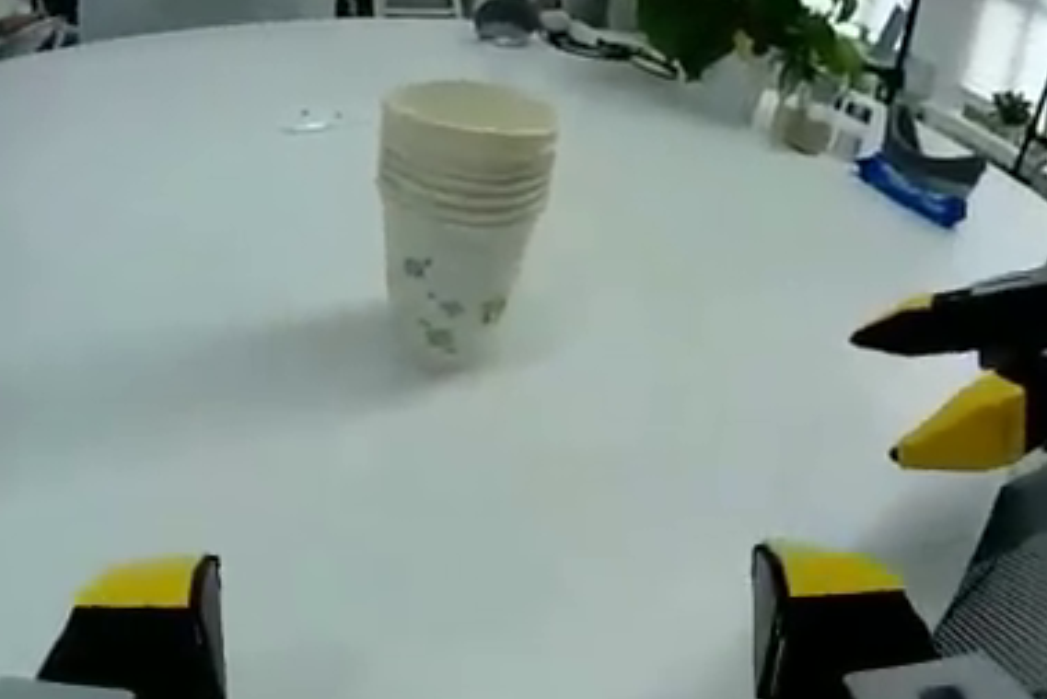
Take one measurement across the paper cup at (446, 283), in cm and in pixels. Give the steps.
Real size ≈ 5.6 cm
Opposite edges: (387, 275), (512, 293)
Size in pixels = sqrt((512 - 387)^2 + (293 - 275)^2) = 126 px
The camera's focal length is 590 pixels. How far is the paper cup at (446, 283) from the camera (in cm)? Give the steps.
Depth = focal length * real size / size in pixels = 590 * 5.6 / 126 = 26.2 cm
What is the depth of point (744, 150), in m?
0.673
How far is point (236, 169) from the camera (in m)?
0.427
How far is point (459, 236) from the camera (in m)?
0.227
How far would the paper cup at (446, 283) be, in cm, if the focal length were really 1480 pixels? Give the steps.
Depth = focal length * real size / size in pixels = 1480 * 5.6 / 126 = 65.8 cm
